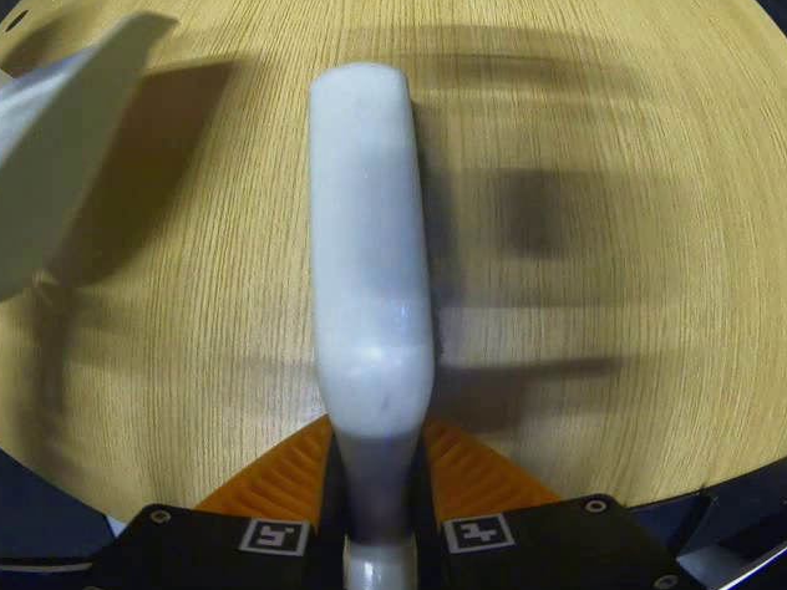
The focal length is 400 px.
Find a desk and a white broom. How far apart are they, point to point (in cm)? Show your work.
Desk: at (623, 163), depth: about 13.8 cm
White broom: at (367, 263), depth: about 10.7 cm
Offset across the image: about 11.6 cm
Depth offset = 13.8 - 10.7 = 3.1 cm
Straight-line distance = sqrt(offset across the image^2 + depth offset^2) = sqrt(11.6^2 + 3.1^2) = 12.0 cm
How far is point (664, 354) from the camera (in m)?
0.123
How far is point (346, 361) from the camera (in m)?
0.102
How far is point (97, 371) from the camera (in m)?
0.161
